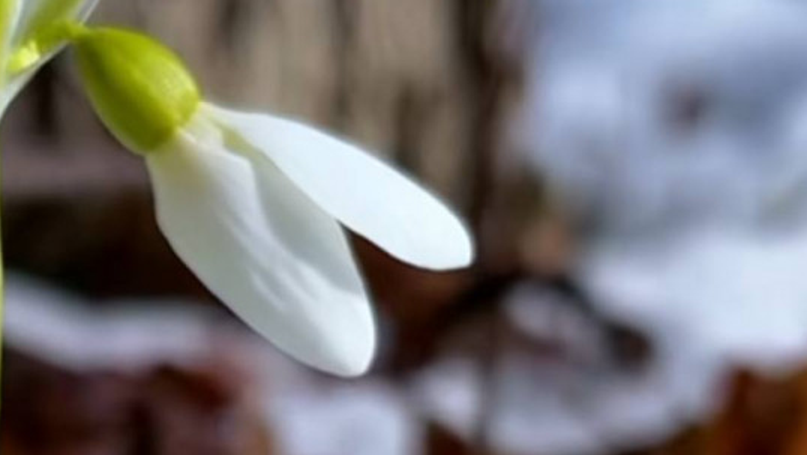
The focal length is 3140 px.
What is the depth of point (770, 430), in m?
0.424
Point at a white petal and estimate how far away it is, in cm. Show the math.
Location: (357, 189)
Opposite edges: (207, 108), (468, 259)
Apparent span = √((468 − 207)² + (259 − 108)²) = 302 px
Actual span ≈ 2.1 cm
Distance from the camera = focal length × actual span / apparent span = 3140 × 2.1 / 302 = 21.8 cm
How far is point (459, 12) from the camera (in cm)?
59.5
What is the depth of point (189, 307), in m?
0.578
